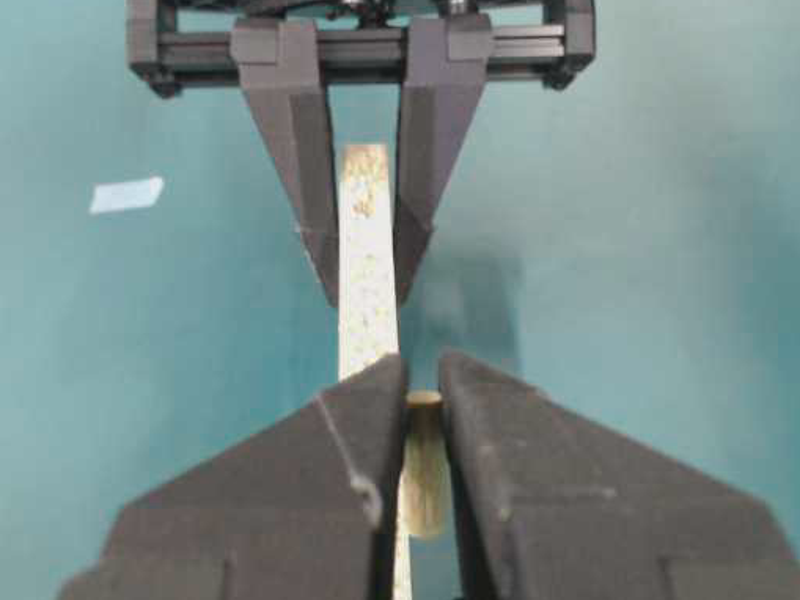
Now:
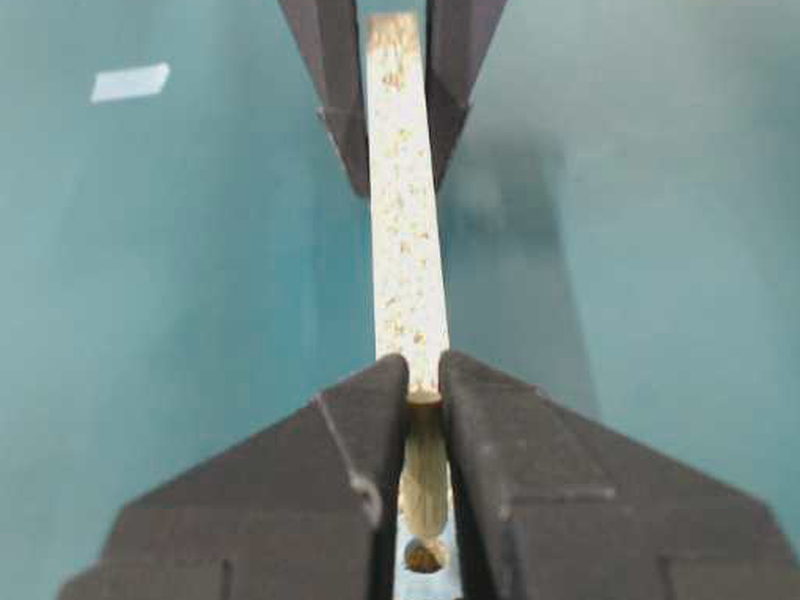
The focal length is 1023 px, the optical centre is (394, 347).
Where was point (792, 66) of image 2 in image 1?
[728, 186]
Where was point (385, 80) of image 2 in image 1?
[356, 208]
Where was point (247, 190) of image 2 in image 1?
[231, 302]
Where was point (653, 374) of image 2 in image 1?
hidden
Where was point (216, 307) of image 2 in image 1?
[202, 410]
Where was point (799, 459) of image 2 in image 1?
hidden
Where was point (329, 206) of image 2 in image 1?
[306, 317]
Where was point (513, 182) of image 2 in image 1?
[474, 294]
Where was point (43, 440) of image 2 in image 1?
[42, 535]
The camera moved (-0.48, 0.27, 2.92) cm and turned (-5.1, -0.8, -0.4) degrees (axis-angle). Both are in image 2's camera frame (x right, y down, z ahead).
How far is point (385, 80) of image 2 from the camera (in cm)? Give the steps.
Same point in image 1: (356, 208)
Lens distortion: small
Without the rotation = (356, 208) rotated by (5.1, 0.8, 0.4) degrees = (371, 114)
Disparity in y = 114 - 80 = 34 px
Pixels from centre = 114 - 347 = -233 px
Depth = (focal length × move down - pixels from centre × move ahead) / disparity = (1023 × 0.27 - (-233) × 2.92) / 34 = (276.21 - (-680.36)) / 34 = 956.57 / 34 = 28.1 cm
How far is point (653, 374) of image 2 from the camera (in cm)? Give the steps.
Same point in image 1: hidden, so can't triangulate
Depth ≈ 27.2 cm
